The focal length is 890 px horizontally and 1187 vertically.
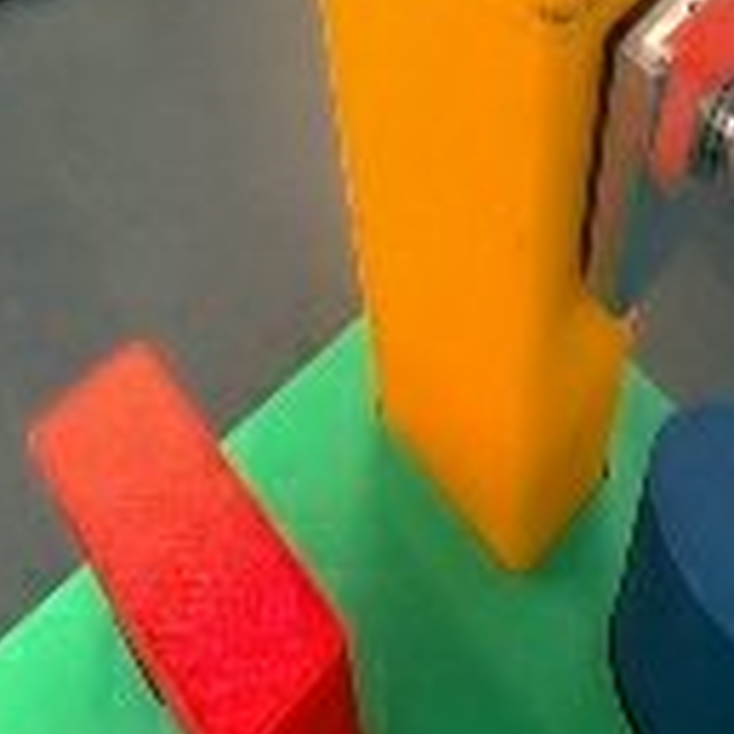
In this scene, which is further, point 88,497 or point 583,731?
point 583,731

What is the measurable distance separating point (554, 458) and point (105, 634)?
0.104 m

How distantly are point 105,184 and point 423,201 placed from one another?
22.3cm

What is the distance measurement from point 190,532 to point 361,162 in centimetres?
5.5

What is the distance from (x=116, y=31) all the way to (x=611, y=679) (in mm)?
294

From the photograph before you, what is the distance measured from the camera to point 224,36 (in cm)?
37.2

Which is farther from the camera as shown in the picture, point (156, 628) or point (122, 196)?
point (122, 196)

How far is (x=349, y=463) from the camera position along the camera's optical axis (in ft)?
0.718

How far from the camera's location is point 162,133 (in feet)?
1.143

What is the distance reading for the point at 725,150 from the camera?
103 mm

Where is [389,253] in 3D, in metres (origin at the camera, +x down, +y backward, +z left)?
(-0.016, -0.166, -0.004)

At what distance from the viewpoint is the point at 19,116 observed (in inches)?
14.13

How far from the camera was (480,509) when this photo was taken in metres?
0.193

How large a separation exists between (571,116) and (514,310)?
33 mm

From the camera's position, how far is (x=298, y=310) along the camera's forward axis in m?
0.303

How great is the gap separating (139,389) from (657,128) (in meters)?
0.101

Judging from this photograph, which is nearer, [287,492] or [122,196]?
[287,492]

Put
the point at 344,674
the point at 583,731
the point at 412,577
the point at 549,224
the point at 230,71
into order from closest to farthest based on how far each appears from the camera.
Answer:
1. the point at 549,224
2. the point at 344,674
3. the point at 583,731
4. the point at 412,577
5. the point at 230,71

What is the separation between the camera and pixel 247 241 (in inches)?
12.60

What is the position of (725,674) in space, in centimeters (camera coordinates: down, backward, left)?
(3.7, -13.9, -5.8)

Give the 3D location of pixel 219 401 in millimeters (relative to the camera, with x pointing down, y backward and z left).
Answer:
(8, -290, 46)

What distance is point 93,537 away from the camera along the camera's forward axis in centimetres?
15.5

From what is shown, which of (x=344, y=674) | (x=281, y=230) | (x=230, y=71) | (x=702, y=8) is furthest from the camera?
(x=230, y=71)
